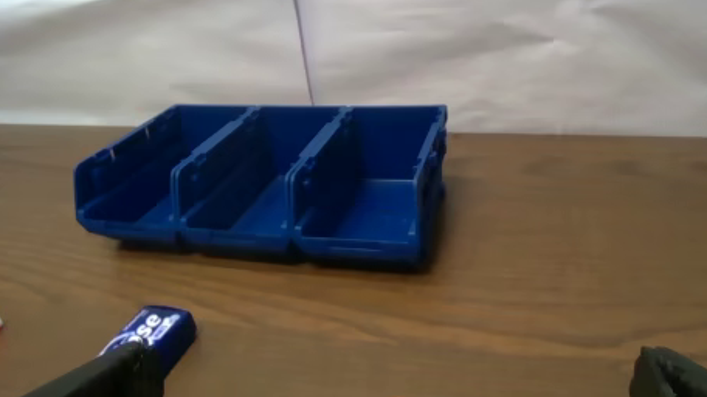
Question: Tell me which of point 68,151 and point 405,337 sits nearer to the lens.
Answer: Between point 405,337 and point 68,151, the nearer to the camera turns out to be point 405,337.

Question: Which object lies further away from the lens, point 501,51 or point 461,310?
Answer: When point 501,51 and point 461,310 are compared by camera distance, the farther is point 501,51.

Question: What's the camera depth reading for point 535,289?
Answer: Point 535,289 has a depth from the camera of 35.6cm.

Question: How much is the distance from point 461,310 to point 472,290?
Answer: The estimated distance from point 472,290 to point 461,310 is 2.4cm.

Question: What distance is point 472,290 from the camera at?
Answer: Judging by eye, point 472,290 is 36.4cm from the camera.

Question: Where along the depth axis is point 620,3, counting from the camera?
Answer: Judging by eye, point 620,3 is 46.7cm from the camera.

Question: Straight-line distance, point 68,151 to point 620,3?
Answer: Measured point to point, point 68,151 and point 620,3 are 69.0cm apart.

